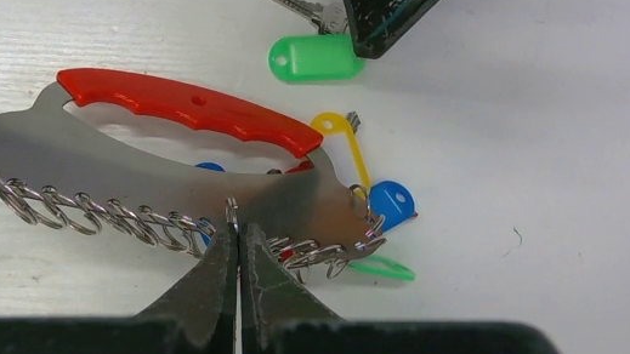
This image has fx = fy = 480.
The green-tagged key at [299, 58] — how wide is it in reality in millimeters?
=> Roughly 21 mm.
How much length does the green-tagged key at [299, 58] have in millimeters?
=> Roughly 42 mm.
